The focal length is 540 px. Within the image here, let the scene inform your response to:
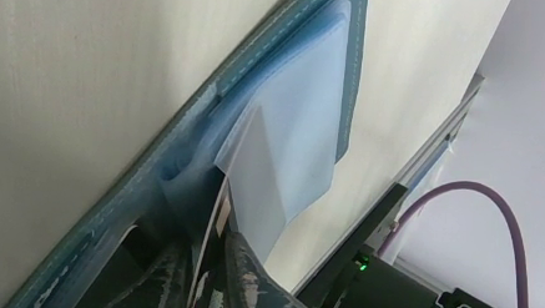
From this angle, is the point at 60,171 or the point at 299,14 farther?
the point at 299,14

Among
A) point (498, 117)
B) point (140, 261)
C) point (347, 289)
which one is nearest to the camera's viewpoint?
point (140, 261)

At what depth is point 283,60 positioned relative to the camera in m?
0.132

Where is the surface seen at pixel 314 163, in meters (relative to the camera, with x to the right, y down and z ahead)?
(0.014, 0.004, 0.195)

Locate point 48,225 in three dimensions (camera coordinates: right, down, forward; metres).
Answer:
(-0.042, 0.013, 0.096)

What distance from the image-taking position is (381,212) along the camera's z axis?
0.405 meters

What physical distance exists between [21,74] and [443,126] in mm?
465

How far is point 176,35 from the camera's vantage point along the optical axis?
103 millimetres

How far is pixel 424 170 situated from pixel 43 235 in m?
0.466

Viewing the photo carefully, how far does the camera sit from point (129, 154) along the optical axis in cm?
10.7

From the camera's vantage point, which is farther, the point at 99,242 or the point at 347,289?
the point at 347,289

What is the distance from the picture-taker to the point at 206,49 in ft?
0.371

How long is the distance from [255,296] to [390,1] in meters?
0.145

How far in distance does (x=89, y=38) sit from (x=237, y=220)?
8.0cm

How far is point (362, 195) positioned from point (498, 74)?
12.14 inches

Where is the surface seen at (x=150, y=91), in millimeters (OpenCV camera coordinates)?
(-24, -12, 103)

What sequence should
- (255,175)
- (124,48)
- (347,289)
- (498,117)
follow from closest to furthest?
(124,48) → (255,175) → (347,289) → (498,117)

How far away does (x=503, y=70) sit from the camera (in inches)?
22.57

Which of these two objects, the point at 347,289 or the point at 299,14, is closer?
the point at 299,14

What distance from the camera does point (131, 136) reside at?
105 mm

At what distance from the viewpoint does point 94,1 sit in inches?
3.19

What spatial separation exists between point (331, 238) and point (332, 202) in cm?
5.7

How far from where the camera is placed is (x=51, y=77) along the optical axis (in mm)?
81
